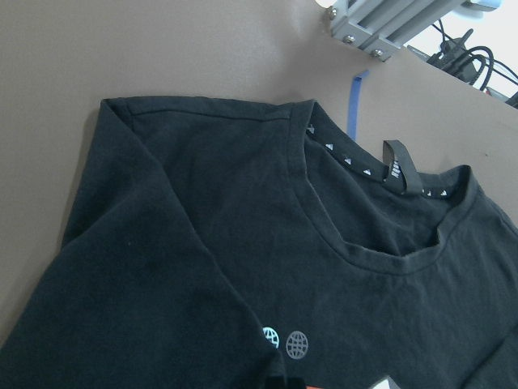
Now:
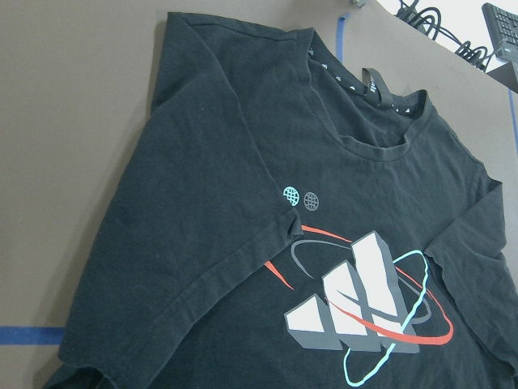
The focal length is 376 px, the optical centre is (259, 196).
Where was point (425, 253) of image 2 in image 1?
out of view
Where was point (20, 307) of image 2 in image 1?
out of view
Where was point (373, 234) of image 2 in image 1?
[386, 382]
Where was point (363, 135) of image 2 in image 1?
[379, 238]
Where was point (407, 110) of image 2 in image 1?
[443, 193]
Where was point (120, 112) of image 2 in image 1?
[14, 252]
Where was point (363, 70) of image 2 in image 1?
[385, 143]
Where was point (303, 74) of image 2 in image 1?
[296, 165]
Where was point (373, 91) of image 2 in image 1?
[396, 175]
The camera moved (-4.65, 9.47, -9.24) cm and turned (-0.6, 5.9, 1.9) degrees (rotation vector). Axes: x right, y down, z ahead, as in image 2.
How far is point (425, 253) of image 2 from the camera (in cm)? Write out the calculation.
Same point in image 1: out of view, so can't triangulate
Depth by eye ≈ 41.4 cm
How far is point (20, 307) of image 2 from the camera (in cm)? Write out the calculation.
Same point in image 1: out of view, so can't triangulate
Depth by eye ≈ 21.8 cm
